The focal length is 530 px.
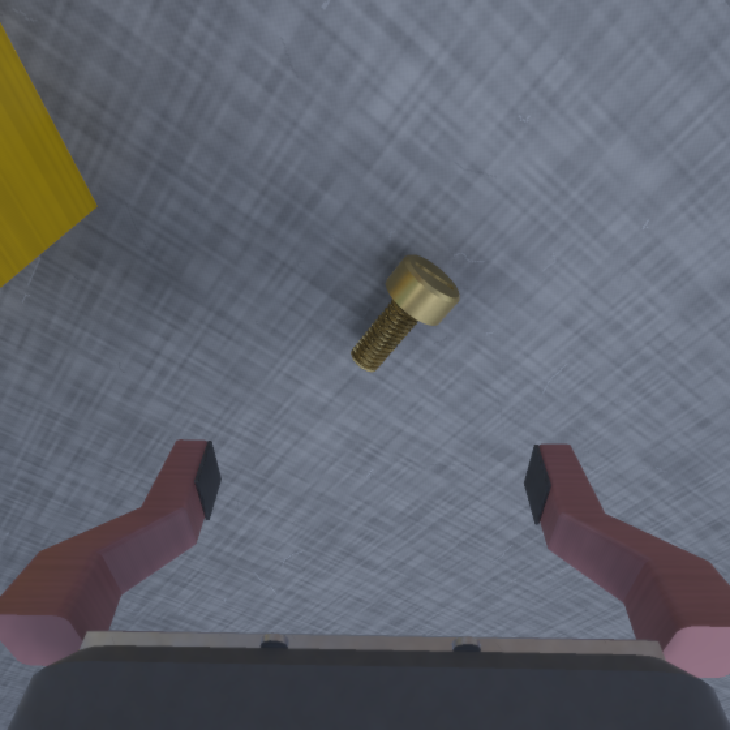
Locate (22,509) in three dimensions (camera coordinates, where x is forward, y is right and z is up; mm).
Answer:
(260, -166, -70)

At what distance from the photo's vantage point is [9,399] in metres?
0.22

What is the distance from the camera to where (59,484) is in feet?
0.82

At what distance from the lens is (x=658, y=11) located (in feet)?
0.46

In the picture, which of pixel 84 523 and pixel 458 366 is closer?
pixel 458 366

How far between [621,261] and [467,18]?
91 mm

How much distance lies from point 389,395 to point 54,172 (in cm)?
13.5

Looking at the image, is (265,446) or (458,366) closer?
(458,366)

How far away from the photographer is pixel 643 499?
0.828 ft

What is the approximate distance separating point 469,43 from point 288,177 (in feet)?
0.21

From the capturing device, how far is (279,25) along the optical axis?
0.14 m

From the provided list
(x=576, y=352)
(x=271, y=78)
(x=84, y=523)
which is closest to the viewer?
(x=271, y=78)

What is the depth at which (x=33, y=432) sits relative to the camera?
230mm

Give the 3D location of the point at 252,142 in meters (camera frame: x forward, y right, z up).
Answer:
(0.160, -0.034, 0.066)

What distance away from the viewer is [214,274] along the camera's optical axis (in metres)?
0.18

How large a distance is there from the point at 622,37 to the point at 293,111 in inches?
3.60

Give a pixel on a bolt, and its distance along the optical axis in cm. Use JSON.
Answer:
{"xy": [415, 299], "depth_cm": 16.5}

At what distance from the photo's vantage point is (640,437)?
22.9 centimetres
